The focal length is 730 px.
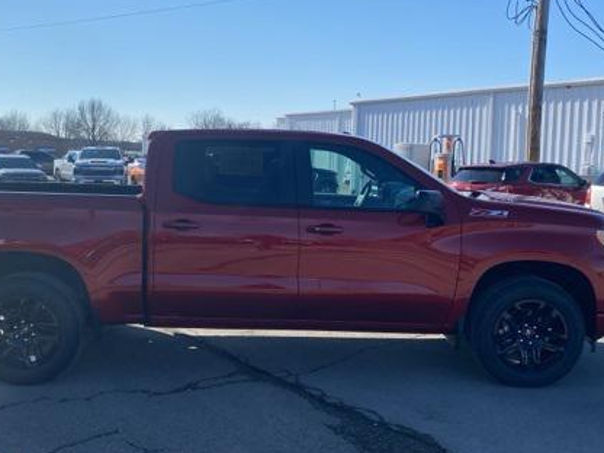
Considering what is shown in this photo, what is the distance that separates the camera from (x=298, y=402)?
5.16 meters

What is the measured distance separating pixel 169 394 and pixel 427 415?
6.03 ft

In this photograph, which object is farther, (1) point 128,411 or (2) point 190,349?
(2) point 190,349

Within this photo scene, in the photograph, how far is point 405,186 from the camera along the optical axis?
5614 millimetres

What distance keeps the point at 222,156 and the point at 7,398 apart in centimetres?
235

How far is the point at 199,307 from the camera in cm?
548

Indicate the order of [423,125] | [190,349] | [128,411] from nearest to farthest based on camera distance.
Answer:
[128,411] < [190,349] < [423,125]

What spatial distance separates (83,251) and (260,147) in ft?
5.06

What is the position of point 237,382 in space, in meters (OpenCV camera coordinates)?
(-0.50, 1.20, 5.58)

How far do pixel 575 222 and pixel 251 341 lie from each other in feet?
9.79

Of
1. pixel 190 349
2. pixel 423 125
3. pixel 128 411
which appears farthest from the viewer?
pixel 423 125

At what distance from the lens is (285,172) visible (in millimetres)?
5532

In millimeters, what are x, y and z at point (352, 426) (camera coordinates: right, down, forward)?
(324, 1299, 4774)

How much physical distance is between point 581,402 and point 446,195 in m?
1.79

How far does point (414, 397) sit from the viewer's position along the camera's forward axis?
540cm

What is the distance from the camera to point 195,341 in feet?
22.2

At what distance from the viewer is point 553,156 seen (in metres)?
26.1

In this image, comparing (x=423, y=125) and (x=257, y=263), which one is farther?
(x=423, y=125)

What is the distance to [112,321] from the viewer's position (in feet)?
18.1

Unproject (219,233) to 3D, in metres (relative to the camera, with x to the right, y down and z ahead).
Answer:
(-0.61, 0.05, 5.38)

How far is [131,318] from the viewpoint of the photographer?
5.51 metres

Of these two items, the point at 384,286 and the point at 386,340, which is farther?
the point at 386,340

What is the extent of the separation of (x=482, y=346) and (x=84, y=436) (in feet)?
9.78
